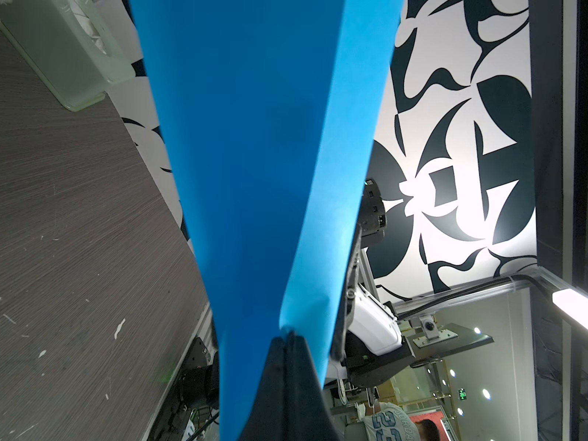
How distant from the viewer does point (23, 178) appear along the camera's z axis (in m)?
0.337

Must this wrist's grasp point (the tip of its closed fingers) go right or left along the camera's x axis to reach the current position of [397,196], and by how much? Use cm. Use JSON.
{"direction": "right", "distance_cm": 28.7}

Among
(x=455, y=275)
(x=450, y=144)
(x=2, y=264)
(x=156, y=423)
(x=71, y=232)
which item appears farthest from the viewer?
(x=455, y=275)

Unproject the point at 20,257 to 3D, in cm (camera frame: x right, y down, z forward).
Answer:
(-36.3, 4.6, 31.1)

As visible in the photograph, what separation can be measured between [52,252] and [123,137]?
0.312 metres

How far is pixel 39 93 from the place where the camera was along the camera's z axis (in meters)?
0.391

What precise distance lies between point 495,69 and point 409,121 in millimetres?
207

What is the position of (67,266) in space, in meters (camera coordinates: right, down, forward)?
(-0.348, 0.066, 0.363)

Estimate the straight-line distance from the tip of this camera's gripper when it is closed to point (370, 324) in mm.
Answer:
312

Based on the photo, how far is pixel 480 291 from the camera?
760 mm

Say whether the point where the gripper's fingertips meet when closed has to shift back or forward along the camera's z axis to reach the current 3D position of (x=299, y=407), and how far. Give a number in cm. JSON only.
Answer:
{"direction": "back", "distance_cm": 3.3}

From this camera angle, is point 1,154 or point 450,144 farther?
point 450,144

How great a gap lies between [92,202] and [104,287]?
0.480ft

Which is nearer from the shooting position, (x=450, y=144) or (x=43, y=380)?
(x=43, y=380)

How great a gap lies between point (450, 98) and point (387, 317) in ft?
1.728

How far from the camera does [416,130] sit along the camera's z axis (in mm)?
632

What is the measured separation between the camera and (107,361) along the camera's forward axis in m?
0.385

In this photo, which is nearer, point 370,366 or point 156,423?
point 370,366

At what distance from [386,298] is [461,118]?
20.36 inches

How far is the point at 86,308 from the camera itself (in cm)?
37.5

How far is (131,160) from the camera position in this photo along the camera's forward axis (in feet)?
1.835

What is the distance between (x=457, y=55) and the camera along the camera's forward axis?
0.575 metres

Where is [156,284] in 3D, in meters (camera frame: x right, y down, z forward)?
(-0.303, 0.132, 0.529)

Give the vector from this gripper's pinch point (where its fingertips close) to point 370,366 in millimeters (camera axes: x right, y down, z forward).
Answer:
(126, 171, 312)

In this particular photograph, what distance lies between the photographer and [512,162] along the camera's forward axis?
65.6cm

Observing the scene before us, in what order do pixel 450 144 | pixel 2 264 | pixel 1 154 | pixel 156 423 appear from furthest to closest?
1. pixel 450 144
2. pixel 156 423
3. pixel 1 154
4. pixel 2 264

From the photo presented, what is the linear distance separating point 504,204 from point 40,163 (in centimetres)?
102.2
